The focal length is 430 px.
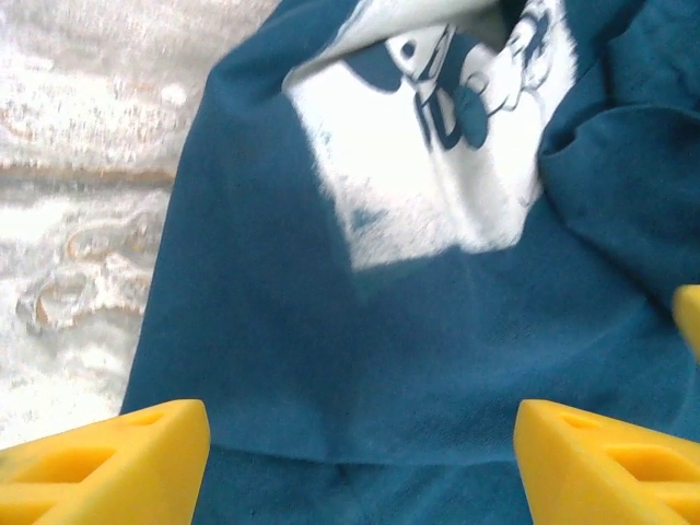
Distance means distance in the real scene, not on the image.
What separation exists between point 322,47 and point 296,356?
0.112 meters

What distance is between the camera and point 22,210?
0.168 meters

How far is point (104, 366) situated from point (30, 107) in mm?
110

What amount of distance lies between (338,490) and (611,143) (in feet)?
0.587

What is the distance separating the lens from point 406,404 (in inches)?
6.03

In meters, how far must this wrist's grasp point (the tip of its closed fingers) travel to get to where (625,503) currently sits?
0.050

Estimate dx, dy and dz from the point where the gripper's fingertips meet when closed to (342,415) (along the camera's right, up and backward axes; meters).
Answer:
(-0.006, -0.019, -0.059)

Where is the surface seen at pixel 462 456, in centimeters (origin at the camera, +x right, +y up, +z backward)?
(3.9, -7.0, -15.5)

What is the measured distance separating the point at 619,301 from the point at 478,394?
8.4cm

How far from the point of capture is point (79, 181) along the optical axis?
174mm

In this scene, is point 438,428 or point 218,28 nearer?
point 438,428

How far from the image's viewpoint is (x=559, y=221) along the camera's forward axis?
0.630 feet

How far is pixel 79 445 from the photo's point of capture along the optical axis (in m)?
0.072

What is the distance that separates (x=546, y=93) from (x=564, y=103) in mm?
14

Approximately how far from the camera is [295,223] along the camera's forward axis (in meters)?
0.149

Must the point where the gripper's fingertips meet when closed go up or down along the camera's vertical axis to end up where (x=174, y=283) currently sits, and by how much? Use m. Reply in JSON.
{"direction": "up", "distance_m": 0.028}

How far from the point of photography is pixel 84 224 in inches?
6.76

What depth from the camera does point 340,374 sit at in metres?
0.154

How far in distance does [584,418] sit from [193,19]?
0.216 metres

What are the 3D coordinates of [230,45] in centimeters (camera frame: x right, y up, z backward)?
(-5.8, 10.0, -19.6)

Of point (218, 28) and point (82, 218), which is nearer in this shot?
point (82, 218)

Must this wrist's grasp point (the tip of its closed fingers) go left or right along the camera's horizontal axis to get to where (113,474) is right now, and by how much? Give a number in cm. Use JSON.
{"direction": "left", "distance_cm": 3.7}

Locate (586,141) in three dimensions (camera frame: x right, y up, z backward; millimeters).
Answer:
(98, 51, -180)

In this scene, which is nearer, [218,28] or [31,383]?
[31,383]

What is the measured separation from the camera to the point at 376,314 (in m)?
0.156
